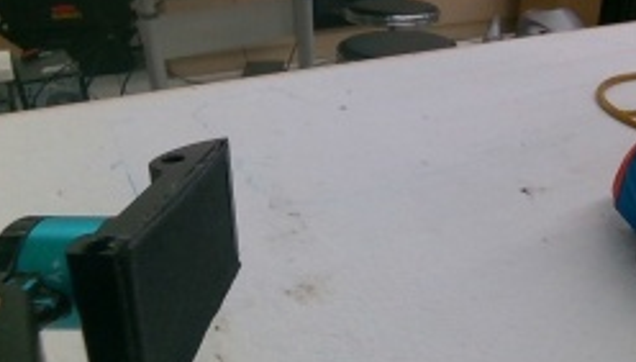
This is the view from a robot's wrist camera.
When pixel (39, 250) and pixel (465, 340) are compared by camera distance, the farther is pixel (465, 340).
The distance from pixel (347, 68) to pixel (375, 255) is 0.275 m.
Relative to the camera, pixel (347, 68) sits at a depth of 0.478 m.
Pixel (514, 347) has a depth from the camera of 0.183 m.
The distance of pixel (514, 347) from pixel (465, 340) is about 0.016 m.
